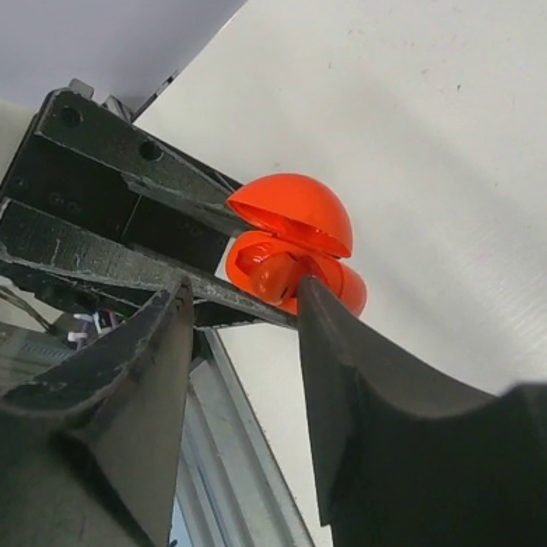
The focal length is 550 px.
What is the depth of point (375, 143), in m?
0.436
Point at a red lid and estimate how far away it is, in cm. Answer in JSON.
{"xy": [294, 206], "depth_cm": 15.8}
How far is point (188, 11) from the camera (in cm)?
69.3
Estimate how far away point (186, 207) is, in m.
0.209
